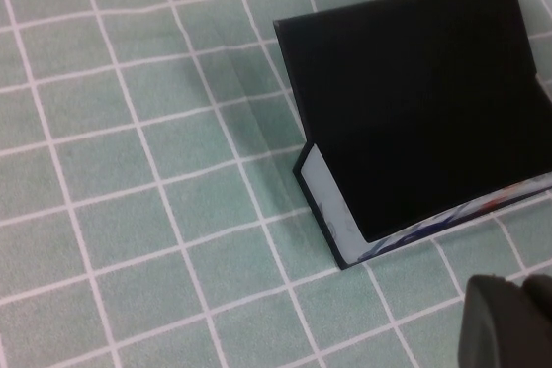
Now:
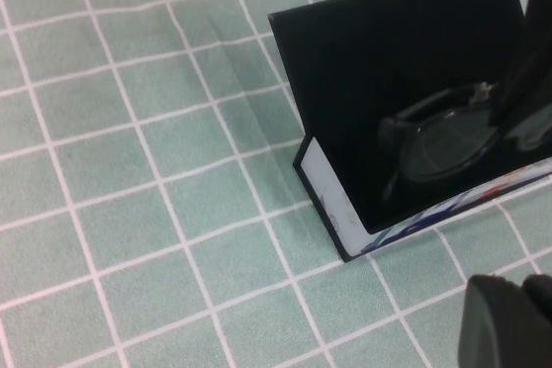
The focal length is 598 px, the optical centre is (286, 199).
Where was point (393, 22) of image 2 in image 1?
[396, 33]
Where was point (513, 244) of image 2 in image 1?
[509, 258]
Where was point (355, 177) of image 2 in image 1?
[354, 185]
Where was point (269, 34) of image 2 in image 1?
[273, 40]
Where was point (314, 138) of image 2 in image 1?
[314, 146]
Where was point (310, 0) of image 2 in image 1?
[314, 8]
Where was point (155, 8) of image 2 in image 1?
[161, 11]
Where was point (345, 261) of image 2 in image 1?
[342, 269]
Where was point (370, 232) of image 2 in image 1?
[368, 241]
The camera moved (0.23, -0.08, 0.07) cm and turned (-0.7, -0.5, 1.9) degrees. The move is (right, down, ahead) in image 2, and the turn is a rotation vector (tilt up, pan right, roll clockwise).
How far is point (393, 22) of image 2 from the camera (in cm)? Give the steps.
In image 1: (396, 33)
Lens distortion: small
Without the rotation = (396, 33) rotated by (0.7, 0.5, -1.9) degrees = (396, 21)
Disparity in x = 396 − 393 = 3 px, too small to triangulate
Depth by eye ≈ 34.4 cm
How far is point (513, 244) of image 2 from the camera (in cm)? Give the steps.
In image 1: (509, 258)
Lens distortion: small
Without the rotation = (509, 258) rotated by (0.7, 0.5, -1.9) degrees = (516, 243)
Disparity in x = 516 − 513 = 3 px, too small to triangulate
Depth by eye ≈ 36.4 cm
